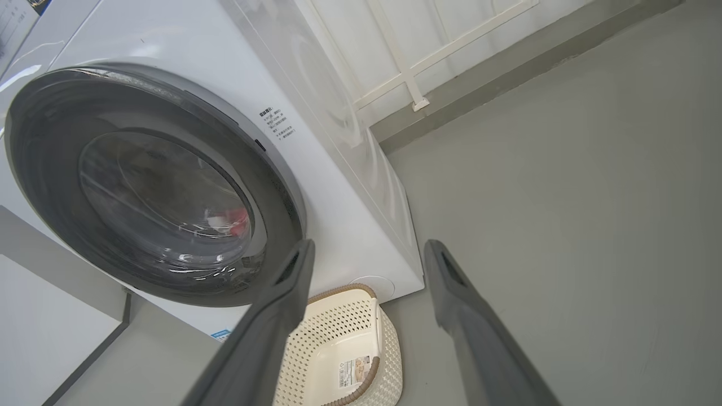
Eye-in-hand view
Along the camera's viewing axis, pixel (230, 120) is 362 millimetres out.
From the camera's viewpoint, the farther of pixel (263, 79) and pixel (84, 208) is pixel (84, 208).
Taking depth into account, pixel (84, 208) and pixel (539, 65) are 1405 millimetres apart.
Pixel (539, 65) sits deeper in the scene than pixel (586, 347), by 629 millimetres.
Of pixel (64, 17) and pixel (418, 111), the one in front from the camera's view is pixel (64, 17).
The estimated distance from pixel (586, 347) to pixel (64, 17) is 845 millimetres.
